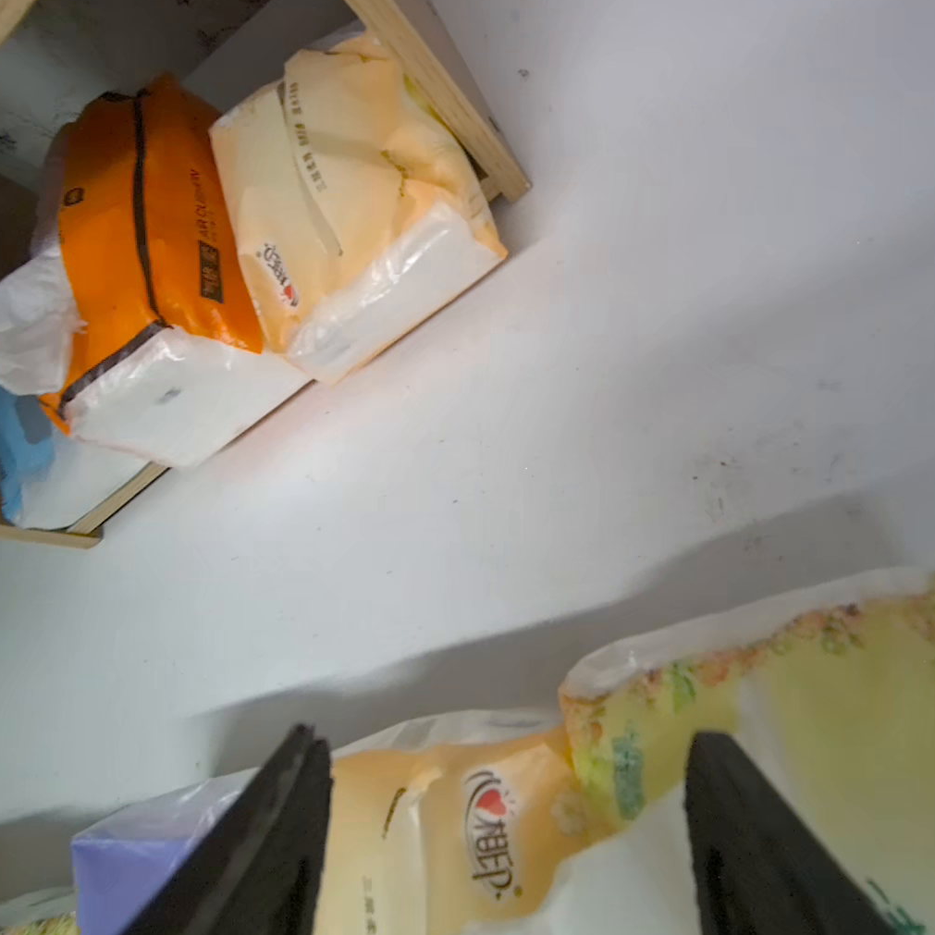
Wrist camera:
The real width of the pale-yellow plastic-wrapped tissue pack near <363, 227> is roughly 9.3 cm.
